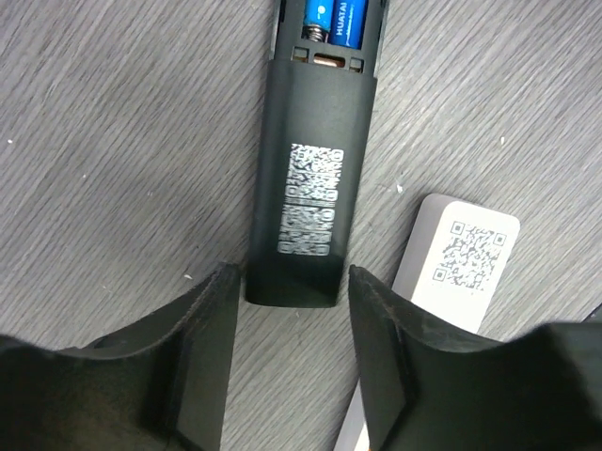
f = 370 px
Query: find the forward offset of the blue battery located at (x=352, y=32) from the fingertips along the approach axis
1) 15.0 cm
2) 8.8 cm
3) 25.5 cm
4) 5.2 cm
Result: 4
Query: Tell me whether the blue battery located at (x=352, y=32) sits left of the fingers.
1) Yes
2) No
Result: 2
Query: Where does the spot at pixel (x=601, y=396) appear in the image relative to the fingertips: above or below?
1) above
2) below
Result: 2
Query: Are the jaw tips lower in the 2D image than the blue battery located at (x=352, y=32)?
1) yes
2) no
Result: 1
